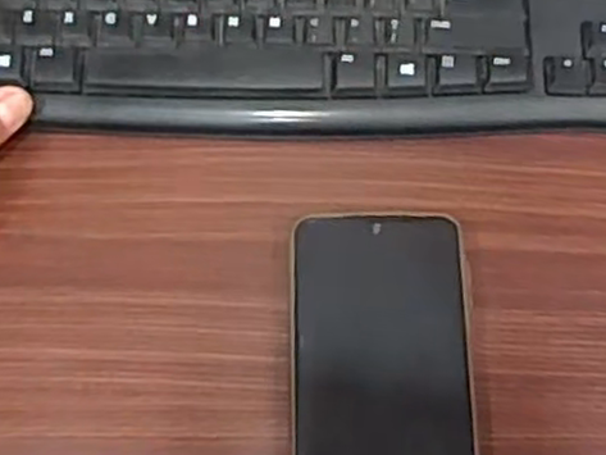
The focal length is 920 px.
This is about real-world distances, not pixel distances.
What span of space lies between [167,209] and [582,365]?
19.9 centimetres

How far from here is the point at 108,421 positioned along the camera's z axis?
39.3cm

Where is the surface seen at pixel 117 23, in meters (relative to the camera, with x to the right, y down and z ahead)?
(-0.086, -0.095, 0.436)

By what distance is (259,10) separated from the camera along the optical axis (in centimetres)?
43.6

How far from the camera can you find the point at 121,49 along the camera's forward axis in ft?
1.421

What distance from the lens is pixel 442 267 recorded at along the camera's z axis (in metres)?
0.401

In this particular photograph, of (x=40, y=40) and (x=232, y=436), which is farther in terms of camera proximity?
(x=40, y=40)

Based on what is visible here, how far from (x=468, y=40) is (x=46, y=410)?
0.828ft

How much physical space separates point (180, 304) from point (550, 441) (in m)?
0.172

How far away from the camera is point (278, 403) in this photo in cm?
39.0

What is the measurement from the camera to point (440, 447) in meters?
0.372

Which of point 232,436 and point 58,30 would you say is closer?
point 232,436

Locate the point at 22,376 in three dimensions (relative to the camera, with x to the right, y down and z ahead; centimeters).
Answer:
(-12.0, 6.4, 40.1)

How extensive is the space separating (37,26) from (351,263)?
0.184m

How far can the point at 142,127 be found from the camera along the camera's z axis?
433 millimetres

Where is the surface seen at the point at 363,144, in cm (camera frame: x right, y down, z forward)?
(2.8, -3.9, 42.6)

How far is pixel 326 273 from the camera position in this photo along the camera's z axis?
1.308 feet

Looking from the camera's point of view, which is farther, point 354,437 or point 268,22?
point 268,22

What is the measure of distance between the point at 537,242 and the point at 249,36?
16.5cm

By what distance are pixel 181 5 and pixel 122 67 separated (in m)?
0.040

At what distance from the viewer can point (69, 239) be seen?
418 millimetres
